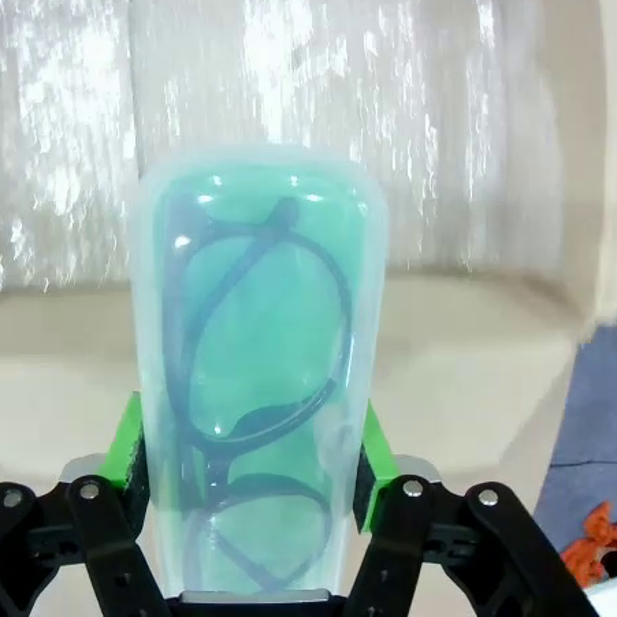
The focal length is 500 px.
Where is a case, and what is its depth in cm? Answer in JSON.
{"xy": [256, 371], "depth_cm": 12.3}
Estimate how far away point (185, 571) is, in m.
0.134
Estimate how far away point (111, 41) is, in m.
0.247
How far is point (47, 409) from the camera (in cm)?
22.7
